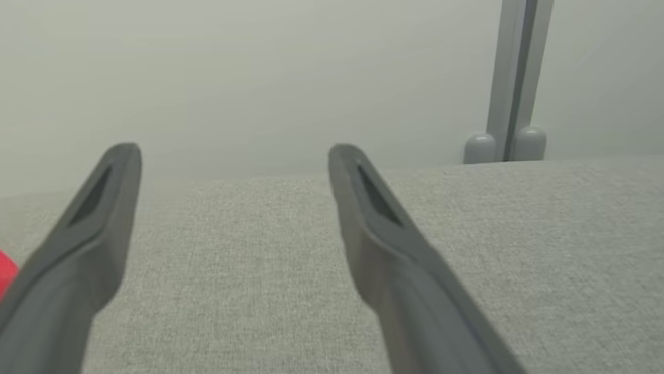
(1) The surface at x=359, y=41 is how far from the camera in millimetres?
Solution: 601
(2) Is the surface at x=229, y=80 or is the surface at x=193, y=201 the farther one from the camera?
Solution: surface at x=229, y=80
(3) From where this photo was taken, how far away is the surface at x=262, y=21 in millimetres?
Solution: 577
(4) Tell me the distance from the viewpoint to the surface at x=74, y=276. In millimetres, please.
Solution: 70
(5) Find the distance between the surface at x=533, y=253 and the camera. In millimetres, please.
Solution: 304
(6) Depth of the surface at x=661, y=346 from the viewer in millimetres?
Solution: 248
